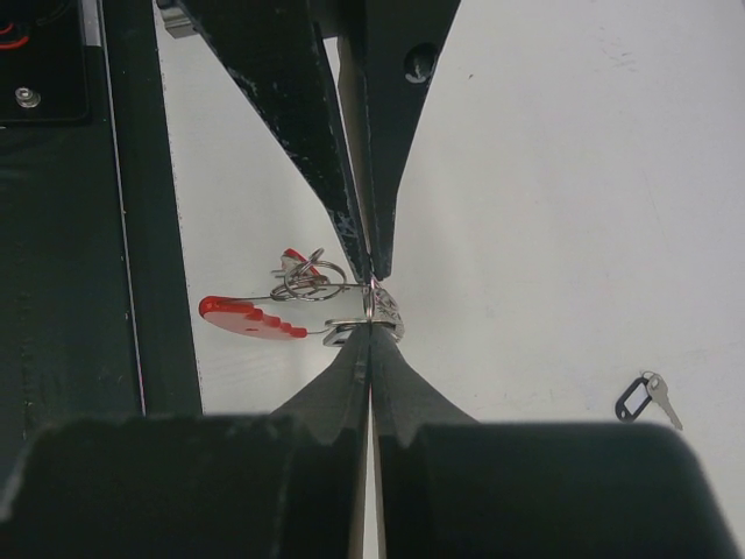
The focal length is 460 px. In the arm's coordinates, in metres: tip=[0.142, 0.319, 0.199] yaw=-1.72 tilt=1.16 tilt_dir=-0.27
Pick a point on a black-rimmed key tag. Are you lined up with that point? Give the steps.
Black-rimmed key tag: pixel (632, 402)
Going straight down, the gripper lands at: (300, 376)
Gap right in the image ≈ 0.286 m
Gap up in the image ≈ -0.018 m
Image right, in the arm's axes = (cos(yaw), sin(yaw)) = (cos(-1.72), sin(-1.72)) = (-0.149, -0.989)
Image up, in the arm's axes = (-sin(yaw), cos(yaw)) = (0.989, -0.149)
Move = gap right · image right + gap up · image up = 0.286 · (-0.149, -0.989) + (-0.018) · (0.989, -0.149) = (-0.060, -0.280) m
Target = tip + move = (0.142, 0.319) + (-0.060, -0.280) = (0.082, 0.039) m
Distance to move = √((-0.060)² + (-0.280)²) = 0.286 m
Lined up (within 0.02 m)? 0.286 ≥ 0.02, so no
